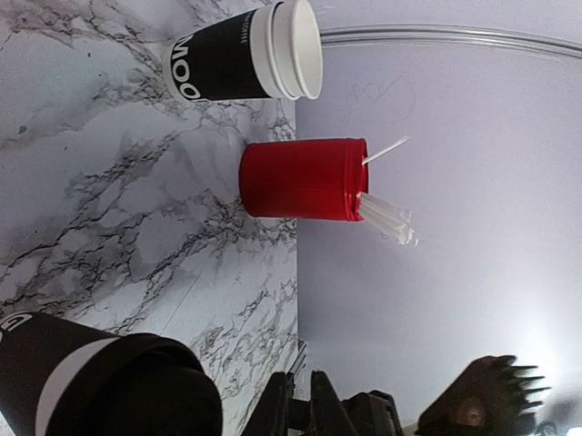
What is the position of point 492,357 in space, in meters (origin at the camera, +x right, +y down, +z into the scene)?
(0.067, 0.046, 0.084)

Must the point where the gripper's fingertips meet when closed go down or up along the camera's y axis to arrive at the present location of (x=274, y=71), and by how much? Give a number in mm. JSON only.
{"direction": "up", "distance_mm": 162}

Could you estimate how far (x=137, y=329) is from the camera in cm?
21.8

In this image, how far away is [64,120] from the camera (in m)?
0.148

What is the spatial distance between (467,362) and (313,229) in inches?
19.56

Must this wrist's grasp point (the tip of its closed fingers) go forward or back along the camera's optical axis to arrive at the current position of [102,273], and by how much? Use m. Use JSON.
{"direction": "forward", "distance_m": 0.094}

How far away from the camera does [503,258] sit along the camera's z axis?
56.4 cm

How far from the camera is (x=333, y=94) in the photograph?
637mm

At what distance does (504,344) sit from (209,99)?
2.520ft

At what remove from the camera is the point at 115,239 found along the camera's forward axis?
0.199m

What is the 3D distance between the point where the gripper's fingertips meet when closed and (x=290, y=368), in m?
0.575

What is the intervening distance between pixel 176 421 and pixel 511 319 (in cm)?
73.7

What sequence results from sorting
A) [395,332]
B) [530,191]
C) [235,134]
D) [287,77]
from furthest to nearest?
[395,332]
[530,191]
[235,134]
[287,77]

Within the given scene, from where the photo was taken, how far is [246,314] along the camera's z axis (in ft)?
1.356

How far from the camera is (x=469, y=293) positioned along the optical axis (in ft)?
1.947

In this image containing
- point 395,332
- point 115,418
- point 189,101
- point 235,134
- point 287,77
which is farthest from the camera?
point 395,332

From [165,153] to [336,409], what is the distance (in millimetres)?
246

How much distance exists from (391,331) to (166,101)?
0.640 meters

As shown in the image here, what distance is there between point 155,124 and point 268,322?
0.364 m

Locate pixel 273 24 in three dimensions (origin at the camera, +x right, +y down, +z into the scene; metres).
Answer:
(-0.017, -0.141, 0.186)

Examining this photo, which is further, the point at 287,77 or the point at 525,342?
the point at 525,342

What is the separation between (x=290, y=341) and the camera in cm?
60.9

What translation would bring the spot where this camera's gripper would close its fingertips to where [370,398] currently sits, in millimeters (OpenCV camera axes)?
(38, 38, 47)

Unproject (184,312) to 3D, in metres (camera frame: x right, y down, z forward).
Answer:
(-0.110, 0.086, 0.280)

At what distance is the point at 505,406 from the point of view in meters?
0.069

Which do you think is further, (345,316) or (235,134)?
(345,316)

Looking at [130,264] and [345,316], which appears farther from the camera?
[345,316]
